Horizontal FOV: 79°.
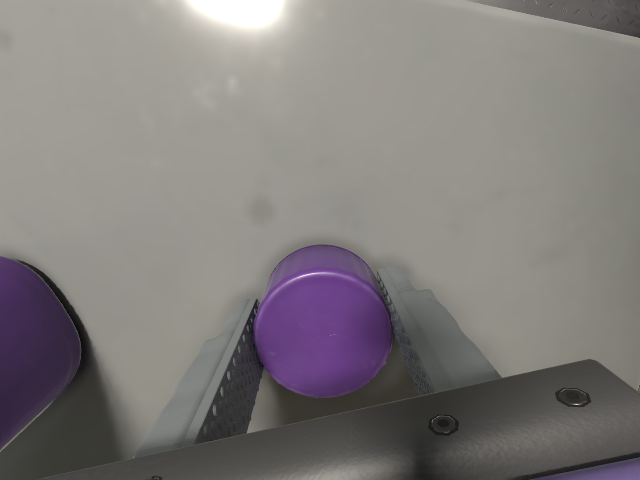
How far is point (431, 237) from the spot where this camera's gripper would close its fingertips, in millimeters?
62

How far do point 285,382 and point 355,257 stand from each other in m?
0.064

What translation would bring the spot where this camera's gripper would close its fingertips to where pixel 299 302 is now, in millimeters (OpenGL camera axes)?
(-9, 7, 32)

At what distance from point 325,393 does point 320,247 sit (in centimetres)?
6.4

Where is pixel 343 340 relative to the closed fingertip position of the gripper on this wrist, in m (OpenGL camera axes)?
(0.008, -0.009, 0.029)

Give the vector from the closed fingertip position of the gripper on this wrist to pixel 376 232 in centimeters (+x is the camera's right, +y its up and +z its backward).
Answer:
(2.6, 3.5, -0.3)

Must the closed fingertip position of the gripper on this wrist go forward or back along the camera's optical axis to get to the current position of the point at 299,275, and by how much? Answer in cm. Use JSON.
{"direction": "back", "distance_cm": 3.5}

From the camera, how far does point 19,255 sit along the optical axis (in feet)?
0.616

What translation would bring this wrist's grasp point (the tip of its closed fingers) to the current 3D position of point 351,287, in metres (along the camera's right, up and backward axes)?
(0.011, 0.013, 0.034)

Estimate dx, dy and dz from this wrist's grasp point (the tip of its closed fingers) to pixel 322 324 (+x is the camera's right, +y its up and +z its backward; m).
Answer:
(0.000, -0.002, 0.030)

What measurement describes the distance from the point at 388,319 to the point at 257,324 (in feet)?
0.170

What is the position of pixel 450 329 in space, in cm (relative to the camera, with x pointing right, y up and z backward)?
(3.7, -2.6, -11.1)

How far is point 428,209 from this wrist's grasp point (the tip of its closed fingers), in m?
0.068

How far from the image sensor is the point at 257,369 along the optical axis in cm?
15.4

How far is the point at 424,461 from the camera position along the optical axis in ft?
0.185

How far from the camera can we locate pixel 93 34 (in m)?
0.166

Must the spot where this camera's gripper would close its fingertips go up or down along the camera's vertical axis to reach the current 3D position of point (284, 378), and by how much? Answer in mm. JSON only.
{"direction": "down", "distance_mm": 25}

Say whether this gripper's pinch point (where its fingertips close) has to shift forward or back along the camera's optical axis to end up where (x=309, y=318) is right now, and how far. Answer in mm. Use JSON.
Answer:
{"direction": "back", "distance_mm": 31}

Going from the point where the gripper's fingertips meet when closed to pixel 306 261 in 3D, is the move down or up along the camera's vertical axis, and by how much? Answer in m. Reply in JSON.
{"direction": "up", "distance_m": 0.022}

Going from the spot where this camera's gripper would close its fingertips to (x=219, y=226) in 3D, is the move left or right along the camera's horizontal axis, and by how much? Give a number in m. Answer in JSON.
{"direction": "left", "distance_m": 0.049}
